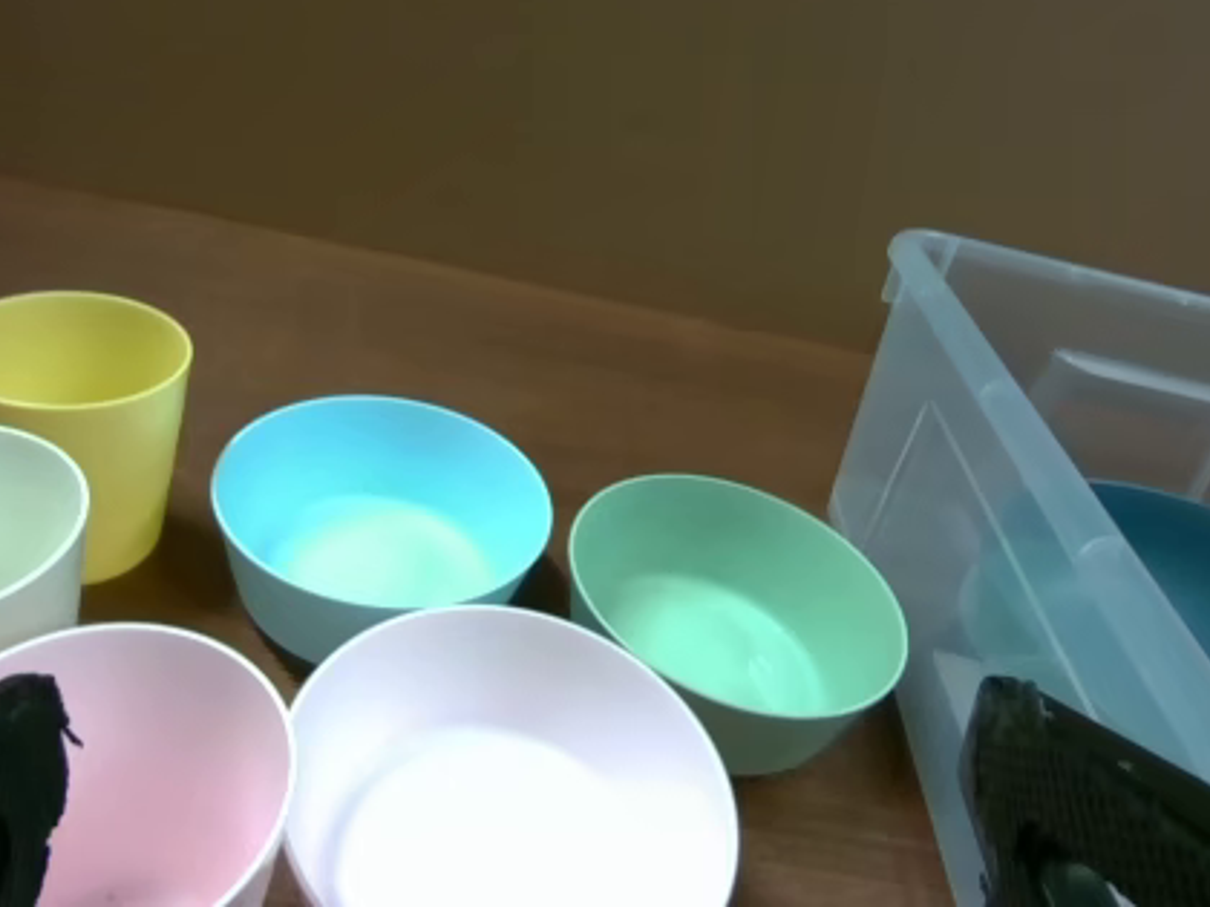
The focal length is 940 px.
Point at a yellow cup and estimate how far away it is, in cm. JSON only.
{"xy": [61, 361], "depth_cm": 33.4}
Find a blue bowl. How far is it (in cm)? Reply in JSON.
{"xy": [381, 502], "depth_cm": 38.8}
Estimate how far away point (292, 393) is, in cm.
45.9
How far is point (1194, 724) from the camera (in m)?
0.18
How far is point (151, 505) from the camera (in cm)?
32.6
